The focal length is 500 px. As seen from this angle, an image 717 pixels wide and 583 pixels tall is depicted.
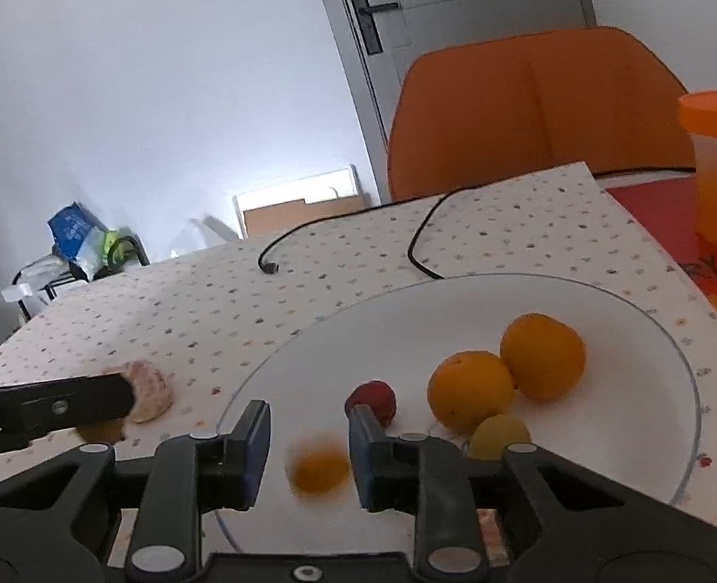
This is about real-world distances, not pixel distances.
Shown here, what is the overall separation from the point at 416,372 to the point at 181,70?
1753mm

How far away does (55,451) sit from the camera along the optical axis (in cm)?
29.7

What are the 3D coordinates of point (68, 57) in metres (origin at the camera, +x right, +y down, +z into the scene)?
(-1.139, -0.951, 1.628)

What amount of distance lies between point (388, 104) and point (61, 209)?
1.476m

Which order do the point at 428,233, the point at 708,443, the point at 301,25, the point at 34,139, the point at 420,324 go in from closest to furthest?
the point at 708,443
the point at 420,324
the point at 428,233
the point at 301,25
the point at 34,139

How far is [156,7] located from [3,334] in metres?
1.951

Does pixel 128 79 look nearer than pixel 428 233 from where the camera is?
No

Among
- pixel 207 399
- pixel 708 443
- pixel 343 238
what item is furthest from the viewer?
pixel 343 238

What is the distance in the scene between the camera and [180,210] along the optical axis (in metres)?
1.901

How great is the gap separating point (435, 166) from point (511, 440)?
1.780 ft

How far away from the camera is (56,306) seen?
592mm

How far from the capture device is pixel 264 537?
0.548 feet

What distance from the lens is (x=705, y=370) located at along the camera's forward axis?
0.213m

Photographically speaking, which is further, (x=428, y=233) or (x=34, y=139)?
(x=34, y=139)

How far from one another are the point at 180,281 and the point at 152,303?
0.149 feet

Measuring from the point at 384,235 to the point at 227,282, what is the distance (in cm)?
16.3

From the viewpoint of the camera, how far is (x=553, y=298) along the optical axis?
0.849ft

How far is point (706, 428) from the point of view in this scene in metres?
0.184

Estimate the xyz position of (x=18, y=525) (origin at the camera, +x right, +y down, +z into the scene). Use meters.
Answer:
(-0.046, 0.033, 0.052)

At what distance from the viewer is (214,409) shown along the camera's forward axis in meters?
0.302

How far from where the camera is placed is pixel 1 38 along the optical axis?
1.577 m

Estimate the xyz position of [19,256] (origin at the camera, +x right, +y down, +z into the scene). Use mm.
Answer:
(-1651, -174, 2070)
